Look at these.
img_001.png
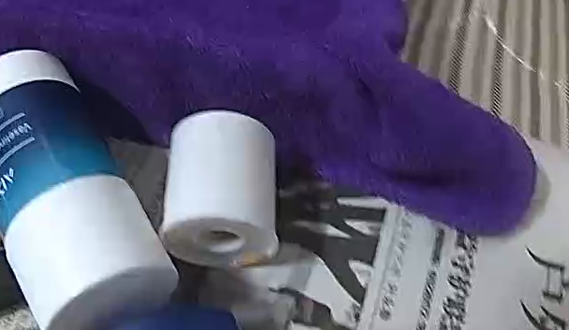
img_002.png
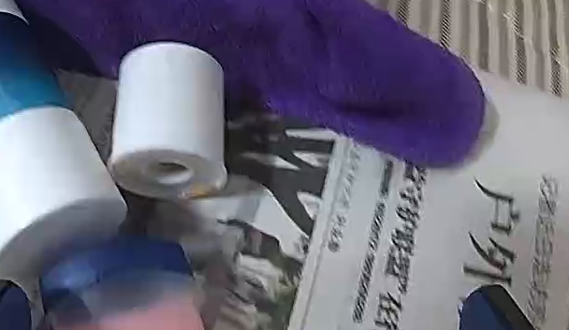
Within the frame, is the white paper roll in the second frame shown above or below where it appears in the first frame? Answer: Above
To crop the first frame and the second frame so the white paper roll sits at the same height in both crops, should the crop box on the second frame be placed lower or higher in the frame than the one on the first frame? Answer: Higher
